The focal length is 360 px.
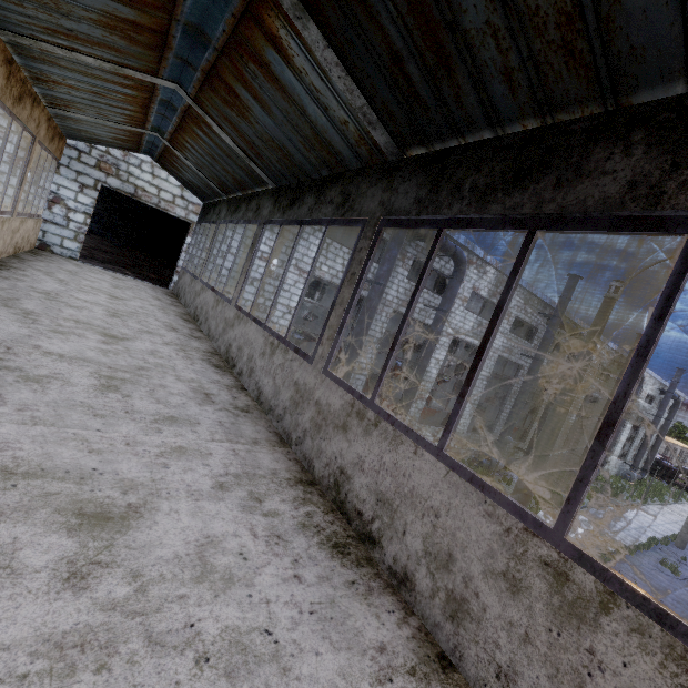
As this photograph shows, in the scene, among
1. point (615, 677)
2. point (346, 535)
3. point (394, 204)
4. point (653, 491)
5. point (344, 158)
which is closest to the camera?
point (615, 677)

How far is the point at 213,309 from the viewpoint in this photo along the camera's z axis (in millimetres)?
6933

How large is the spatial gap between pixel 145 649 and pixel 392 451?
159 cm

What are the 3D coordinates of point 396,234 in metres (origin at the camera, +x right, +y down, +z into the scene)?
(2.03, -4.20, 13.63)

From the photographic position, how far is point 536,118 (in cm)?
214

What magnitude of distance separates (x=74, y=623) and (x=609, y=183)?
2977 millimetres

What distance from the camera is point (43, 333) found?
3908mm

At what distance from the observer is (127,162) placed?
9.76 meters

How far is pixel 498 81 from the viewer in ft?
6.84

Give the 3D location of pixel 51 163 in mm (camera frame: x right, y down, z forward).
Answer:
(-6935, -4278, 8395)

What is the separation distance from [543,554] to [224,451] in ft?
7.55

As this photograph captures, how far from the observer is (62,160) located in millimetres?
9080

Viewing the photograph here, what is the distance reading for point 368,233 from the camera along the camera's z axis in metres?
3.32

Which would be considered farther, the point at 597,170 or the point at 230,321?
the point at 230,321

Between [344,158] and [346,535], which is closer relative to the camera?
[346,535]

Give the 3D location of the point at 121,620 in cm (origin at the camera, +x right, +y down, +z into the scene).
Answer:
(-87, 108, 139)

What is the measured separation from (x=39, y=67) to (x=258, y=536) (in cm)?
660

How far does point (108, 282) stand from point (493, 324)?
9238 mm

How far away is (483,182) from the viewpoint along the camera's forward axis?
2.39 meters

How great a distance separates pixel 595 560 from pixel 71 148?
41.2ft

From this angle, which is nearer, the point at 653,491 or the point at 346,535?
the point at 346,535

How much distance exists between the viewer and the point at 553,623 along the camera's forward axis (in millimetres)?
1499

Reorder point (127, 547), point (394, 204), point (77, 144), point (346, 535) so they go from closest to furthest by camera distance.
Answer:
point (127, 547), point (346, 535), point (394, 204), point (77, 144)
